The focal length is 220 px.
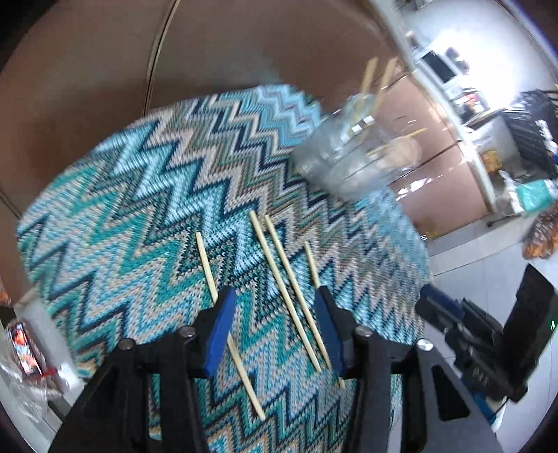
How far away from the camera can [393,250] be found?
0.379 meters

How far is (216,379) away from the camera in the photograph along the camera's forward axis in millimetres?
150

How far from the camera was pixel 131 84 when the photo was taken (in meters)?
0.169

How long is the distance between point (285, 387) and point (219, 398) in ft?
0.229

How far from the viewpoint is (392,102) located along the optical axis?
863 millimetres

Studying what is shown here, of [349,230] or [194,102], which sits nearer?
[194,102]

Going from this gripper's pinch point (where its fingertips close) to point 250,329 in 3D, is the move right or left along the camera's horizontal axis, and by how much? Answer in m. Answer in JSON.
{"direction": "left", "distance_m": 0.024}

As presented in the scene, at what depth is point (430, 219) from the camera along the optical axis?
1.047 metres

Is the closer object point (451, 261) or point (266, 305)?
point (266, 305)

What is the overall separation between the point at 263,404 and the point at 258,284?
0.124 metres

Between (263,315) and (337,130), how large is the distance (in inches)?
8.90

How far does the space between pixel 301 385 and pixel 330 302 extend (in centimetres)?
15.2

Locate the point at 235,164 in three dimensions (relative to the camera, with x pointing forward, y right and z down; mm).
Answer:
(244, -48, -84)

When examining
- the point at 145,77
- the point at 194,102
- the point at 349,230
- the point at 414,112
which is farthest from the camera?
the point at 414,112

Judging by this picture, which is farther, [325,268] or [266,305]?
[325,268]

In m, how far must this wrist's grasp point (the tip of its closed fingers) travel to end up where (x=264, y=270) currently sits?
0.085

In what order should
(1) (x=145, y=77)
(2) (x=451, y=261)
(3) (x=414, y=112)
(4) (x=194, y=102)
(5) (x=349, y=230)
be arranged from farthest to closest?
(2) (x=451, y=261) > (3) (x=414, y=112) > (5) (x=349, y=230) > (4) (x=194, y=102) > (1) (x=145, y=77)

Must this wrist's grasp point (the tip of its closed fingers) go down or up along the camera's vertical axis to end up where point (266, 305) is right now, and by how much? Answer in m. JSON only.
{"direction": "down", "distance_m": 0.035}

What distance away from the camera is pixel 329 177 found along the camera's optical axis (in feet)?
0.942

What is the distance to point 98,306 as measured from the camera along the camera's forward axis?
12.0 centimetres

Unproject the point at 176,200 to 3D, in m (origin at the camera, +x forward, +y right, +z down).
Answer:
(0.189, -0.095, -0.033)

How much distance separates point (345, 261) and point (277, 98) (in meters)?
0.324

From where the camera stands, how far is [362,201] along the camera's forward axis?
1.226 ft

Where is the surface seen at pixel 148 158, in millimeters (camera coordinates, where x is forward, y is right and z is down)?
(184, -133, -79)

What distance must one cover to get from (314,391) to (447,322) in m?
0.157

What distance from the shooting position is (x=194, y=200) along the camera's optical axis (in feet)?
0.656

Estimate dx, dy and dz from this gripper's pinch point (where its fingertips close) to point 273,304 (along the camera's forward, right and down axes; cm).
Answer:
(7.5, -0.2, 3.5)
